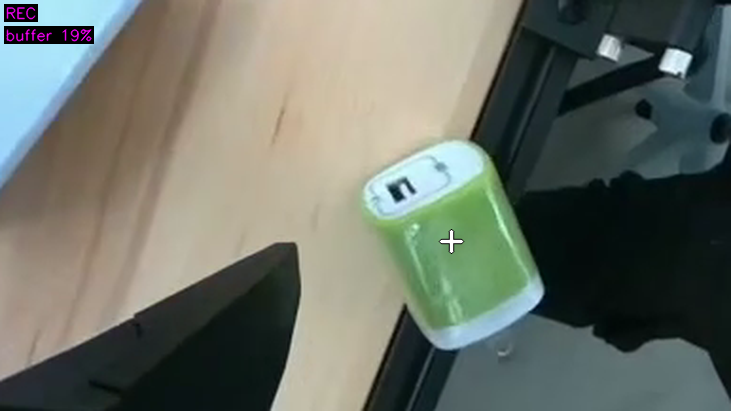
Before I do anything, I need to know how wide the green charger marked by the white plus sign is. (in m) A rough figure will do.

0.03

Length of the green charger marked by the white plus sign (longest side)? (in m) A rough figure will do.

0.04

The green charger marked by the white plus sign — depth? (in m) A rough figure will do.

0.12

